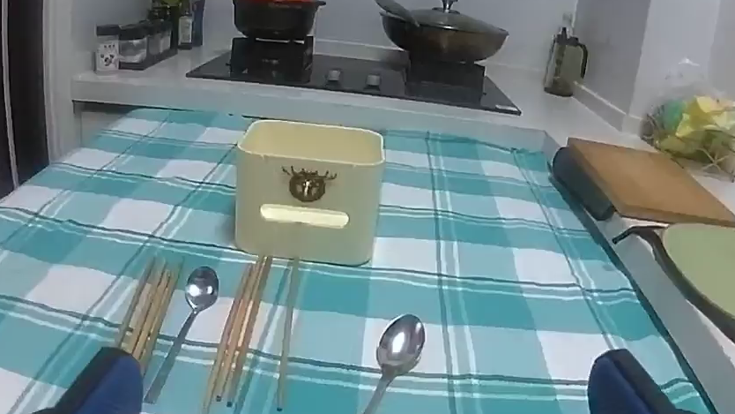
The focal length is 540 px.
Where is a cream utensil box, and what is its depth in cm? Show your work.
Pixel: (306, 182)
Edge pixels: (236, 183), (379, 199)
Size in the image = √((379 - 236)² + (199 - 183)²) = 144 px
Physical size ≈ 15.6 cm
Distance from the camera = focal length · physical size / size in the image = 540 · 15.6 / 144 = 58.5 cm
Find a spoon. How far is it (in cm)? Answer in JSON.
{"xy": [398, 350], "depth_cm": 46.1}
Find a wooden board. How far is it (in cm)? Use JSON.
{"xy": [643, 182], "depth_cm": 75.8}
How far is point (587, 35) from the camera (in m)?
1.398
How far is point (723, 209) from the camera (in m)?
0.690
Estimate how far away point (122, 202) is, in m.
0.683
